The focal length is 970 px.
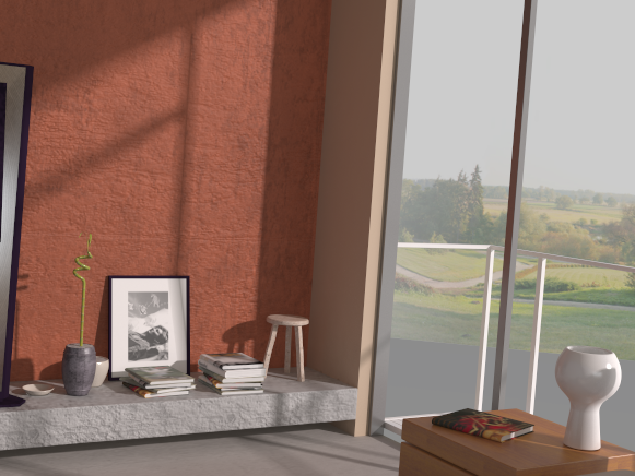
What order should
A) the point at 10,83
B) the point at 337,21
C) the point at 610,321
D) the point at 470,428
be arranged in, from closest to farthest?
the point at 470,428
the point at 10,83
the point at 337,21
the point at 610,321

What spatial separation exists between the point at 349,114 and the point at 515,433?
2554 mm

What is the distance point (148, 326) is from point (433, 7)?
58.6 feet

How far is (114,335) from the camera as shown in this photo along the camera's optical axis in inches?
204

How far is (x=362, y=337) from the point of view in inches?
211

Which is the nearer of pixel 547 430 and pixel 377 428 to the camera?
pixel 547 430

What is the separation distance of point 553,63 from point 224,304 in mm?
17442

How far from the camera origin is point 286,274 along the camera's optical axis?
5739 mm

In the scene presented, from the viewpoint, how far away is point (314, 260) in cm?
582

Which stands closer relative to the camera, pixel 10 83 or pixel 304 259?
pixel 10 83

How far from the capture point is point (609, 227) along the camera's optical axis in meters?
21.5

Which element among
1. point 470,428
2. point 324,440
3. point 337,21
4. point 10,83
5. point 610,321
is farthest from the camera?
point 610,321

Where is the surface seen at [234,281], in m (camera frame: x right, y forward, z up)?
(-0.48, 5.57, -0.25)

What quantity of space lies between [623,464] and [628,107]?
1920 centimetres

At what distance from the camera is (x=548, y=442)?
341 cm

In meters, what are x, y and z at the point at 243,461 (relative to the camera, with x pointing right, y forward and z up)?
(-0.37, 4.81, -1.10)

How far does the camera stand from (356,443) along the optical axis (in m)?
5.25

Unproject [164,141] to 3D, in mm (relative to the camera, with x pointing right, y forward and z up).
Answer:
(-832, 5276, 527)

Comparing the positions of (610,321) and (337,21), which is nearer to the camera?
(337,21)

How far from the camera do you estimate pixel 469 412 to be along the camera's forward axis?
12.0ft

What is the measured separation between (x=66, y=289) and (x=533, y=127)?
1785 centimetres

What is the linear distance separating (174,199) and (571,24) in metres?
17.8

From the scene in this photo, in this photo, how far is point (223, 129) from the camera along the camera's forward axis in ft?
17.9
